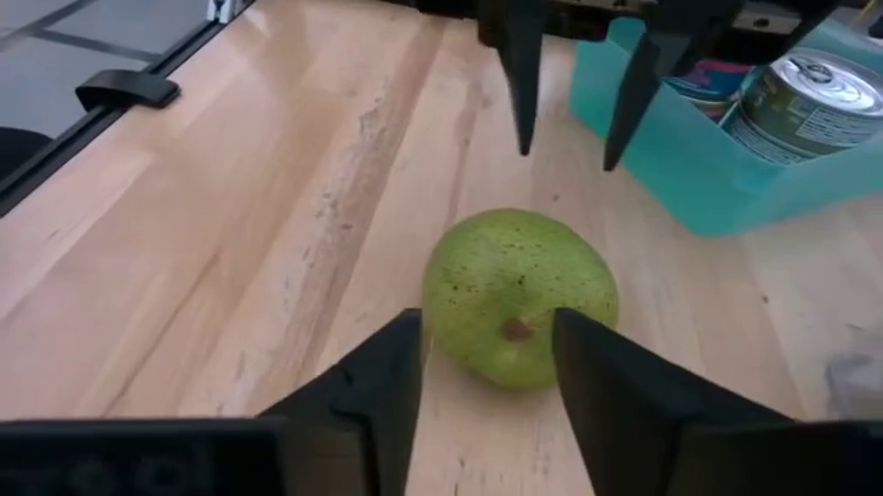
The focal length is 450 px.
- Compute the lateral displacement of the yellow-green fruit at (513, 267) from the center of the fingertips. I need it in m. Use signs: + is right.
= 0.015
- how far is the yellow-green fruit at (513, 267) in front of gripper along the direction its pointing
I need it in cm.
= 5.6
